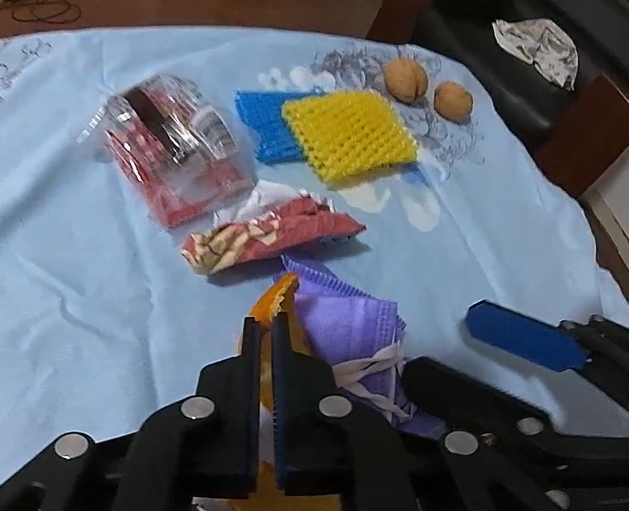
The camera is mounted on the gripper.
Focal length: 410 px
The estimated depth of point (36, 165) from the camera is 16 cm.
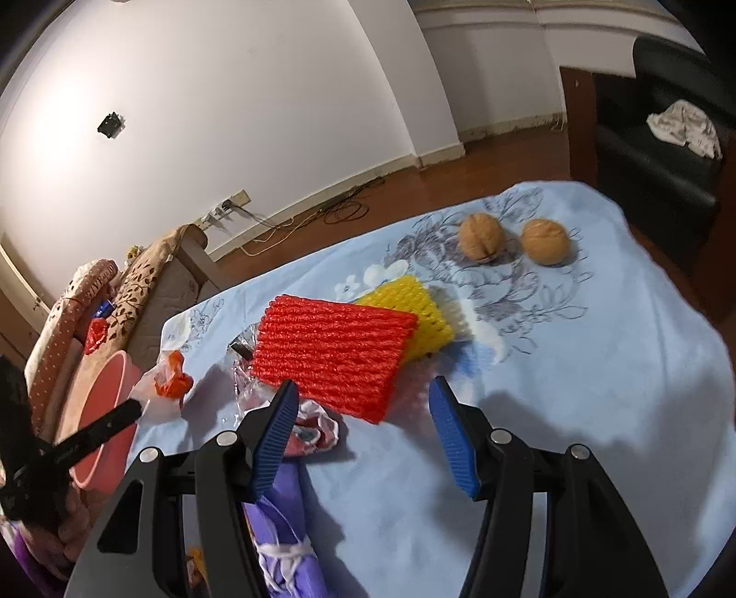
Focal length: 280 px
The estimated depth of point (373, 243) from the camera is 25 cm.
